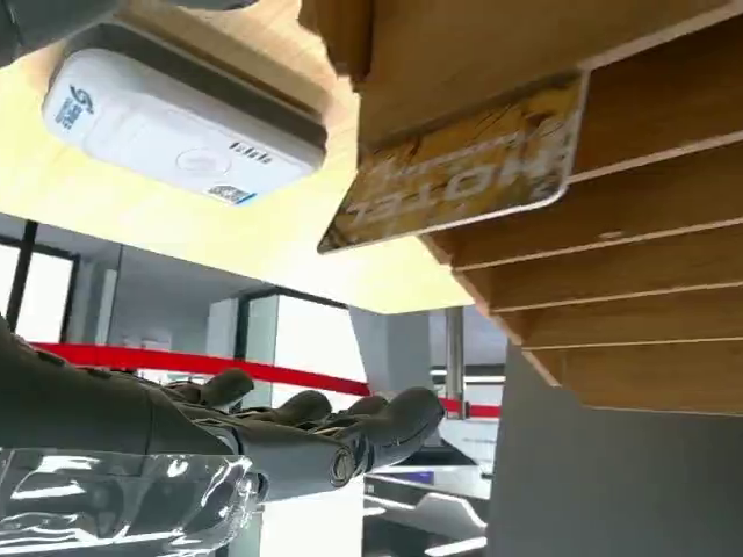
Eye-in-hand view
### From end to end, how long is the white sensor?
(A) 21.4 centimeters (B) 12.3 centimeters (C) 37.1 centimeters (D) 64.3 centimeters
B

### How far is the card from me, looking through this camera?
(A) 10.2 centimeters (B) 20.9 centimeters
A

